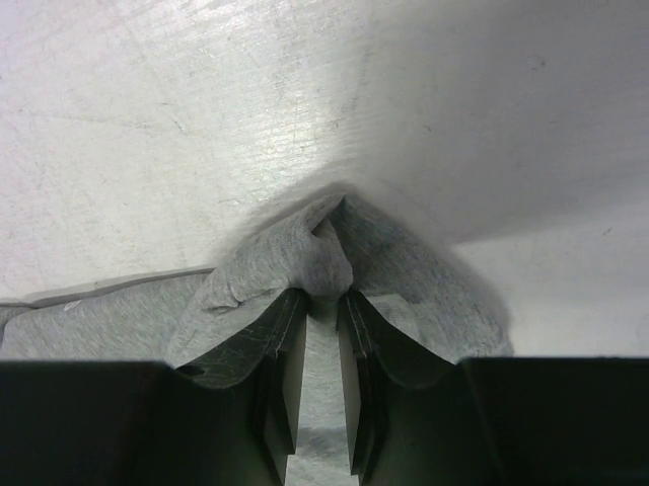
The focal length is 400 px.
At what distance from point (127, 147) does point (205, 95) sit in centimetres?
4.0

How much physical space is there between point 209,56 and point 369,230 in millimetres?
77

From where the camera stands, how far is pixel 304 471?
0.240 meters

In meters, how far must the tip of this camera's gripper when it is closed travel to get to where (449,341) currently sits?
0.064

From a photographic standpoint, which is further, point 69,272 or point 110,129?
point 69,272

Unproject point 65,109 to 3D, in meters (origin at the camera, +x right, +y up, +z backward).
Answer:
(-0.090, 0.046, -0.138)

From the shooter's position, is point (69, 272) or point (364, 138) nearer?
point (364, 138)

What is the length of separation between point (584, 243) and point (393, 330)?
8.4 centimetres

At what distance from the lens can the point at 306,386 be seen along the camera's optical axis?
194 mm

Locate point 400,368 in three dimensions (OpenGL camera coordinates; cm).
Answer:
(1.4, -2.4, -7.4)

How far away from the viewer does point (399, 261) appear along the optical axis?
0.499 ft

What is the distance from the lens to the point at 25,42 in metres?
0.124

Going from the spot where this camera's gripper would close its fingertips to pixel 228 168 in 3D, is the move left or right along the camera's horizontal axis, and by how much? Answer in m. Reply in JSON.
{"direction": "left", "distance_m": 0.030}

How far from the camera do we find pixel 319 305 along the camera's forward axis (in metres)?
0.151

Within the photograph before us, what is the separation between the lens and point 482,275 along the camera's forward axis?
152 millimetres

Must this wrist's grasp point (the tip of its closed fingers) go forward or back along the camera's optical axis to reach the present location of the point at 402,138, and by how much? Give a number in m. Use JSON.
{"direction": "back", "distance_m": 0.026}

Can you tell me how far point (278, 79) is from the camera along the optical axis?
0.385 ft

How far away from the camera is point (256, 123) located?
128 millimetres

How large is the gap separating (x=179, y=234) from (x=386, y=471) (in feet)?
0.431

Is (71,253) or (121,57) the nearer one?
(121,57)

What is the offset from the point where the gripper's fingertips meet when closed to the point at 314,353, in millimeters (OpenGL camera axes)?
(-1, -32, -31)

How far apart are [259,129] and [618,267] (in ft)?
0.437

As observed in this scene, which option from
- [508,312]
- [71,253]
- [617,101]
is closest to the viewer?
[617,101]

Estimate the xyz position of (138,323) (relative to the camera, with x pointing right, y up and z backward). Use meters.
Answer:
(-0.094, -0.042, -0.203)

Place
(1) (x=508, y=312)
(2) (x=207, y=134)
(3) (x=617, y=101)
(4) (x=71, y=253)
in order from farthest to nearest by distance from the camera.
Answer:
(4) (x=71, y=253) > (1) (x=508, y=312) > (2) (x=207, y=134) > (3) (x=617, y=101)

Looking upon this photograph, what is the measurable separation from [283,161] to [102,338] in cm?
15.6

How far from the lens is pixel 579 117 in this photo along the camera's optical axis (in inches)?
4.30
